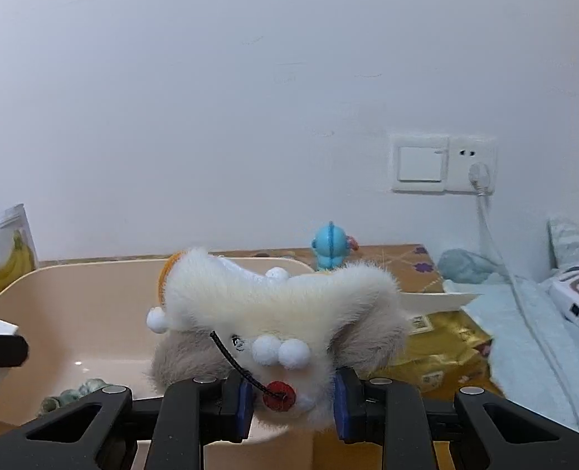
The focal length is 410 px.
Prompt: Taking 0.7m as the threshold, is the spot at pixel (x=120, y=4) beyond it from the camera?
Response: No.

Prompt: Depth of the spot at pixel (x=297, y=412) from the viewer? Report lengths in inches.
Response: It's roughly 4.6in from the lens.

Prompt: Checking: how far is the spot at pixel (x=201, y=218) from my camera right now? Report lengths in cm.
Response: 64.4cm.

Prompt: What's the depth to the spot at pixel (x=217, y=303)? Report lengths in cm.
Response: Approximately 12.6cm.

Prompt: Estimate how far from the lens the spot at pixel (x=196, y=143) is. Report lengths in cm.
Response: It's about 59.9cm away.

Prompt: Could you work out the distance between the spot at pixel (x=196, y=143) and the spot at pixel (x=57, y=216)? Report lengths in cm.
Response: Straight line: 28.4cm.

